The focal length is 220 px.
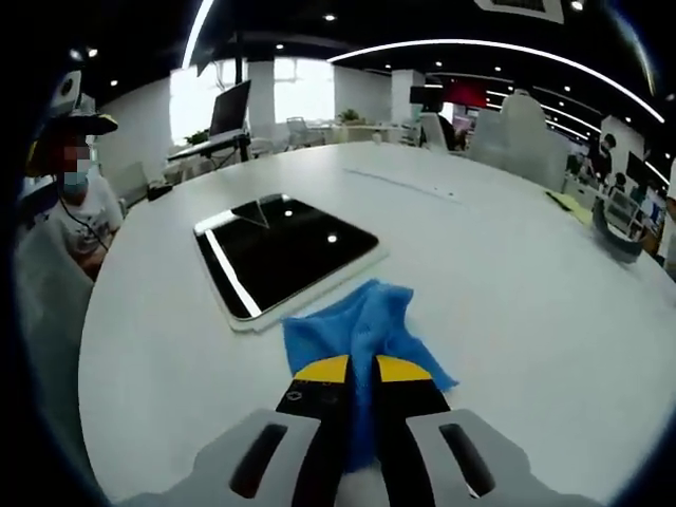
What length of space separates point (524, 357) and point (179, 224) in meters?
0.476

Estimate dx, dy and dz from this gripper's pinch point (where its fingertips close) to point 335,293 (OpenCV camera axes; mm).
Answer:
(-25, -29, 46)

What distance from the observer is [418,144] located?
3706 mm

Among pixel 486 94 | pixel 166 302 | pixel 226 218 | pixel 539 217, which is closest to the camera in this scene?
pixel 166 302

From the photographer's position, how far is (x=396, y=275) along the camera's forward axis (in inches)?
7.51

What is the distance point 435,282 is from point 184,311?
22.1cm

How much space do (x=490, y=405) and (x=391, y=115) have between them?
22.206ft

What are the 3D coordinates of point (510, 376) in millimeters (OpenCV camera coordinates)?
(104, 77, 104)

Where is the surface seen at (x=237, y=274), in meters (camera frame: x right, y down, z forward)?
(-0.105, 0.013, 0.183)

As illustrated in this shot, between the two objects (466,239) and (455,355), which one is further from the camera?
(466,239)

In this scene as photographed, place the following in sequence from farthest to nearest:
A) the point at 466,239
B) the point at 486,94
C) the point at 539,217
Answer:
the point at 486,94
the point at 539,217
the point at 466,239

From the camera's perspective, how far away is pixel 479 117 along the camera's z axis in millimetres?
732

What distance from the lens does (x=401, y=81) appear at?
14.975 feet

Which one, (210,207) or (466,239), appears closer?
(466,239)

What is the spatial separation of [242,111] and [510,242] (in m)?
0.936

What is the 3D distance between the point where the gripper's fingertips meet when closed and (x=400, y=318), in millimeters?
27

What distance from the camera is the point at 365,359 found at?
10.6cm

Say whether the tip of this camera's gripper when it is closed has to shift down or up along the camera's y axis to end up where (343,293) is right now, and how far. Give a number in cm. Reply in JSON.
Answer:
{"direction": "up", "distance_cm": 2.9}

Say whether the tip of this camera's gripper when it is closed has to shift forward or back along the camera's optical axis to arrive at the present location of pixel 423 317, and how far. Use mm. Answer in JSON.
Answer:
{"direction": "forward", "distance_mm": 24}

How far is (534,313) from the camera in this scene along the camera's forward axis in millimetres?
144

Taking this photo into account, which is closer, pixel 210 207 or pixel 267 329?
pixel 267 329

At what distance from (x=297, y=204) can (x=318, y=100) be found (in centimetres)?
557.3

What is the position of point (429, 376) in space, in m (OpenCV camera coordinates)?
(0.033, 0.050, 0.082)

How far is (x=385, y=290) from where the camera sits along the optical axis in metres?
0.137

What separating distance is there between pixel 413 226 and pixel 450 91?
297.2 cm

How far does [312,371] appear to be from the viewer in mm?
88

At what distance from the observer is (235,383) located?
0.348 feet
